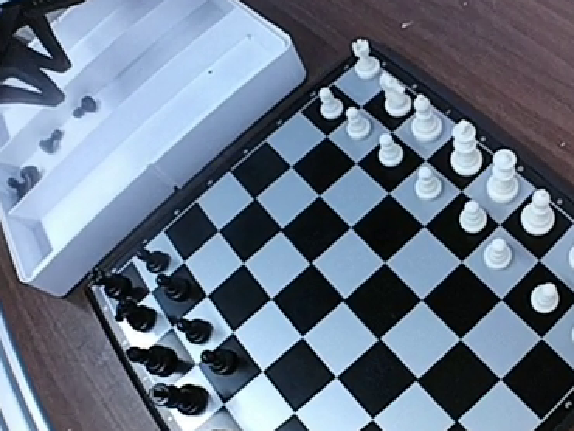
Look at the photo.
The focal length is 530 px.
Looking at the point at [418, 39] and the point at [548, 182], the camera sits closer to the point at [548, 182].
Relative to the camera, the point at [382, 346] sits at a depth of 282 mm.
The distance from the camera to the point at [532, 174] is 292 mm.
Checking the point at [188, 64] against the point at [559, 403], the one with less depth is the point at [559, 403].
